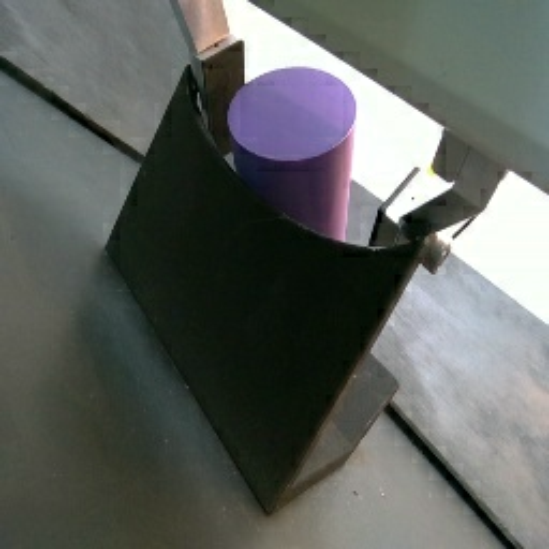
> The spot at 479,249 — depth?
~48.6 cm
> From the spot at 387,399, how far is the spot at 479,249?
~40.3 cm
> Calculate the distance from the spot at 515,520 to the spot at 71,423.
~30.6 cm
> Looking at this photo, what's the depth of the spot at 71,423?
~7.8 cm
> Distance of the spot at 305,327 relative to the spot at 485,168?
~5.7 cm
> Tell me the distance from the viewpoint to the spot at 305,327.
~10.3 cm
> What's the depth to the spot at 324,318?
~10.1 cm
> Give me the depth of the spot at 387,399.
~17.6 cm
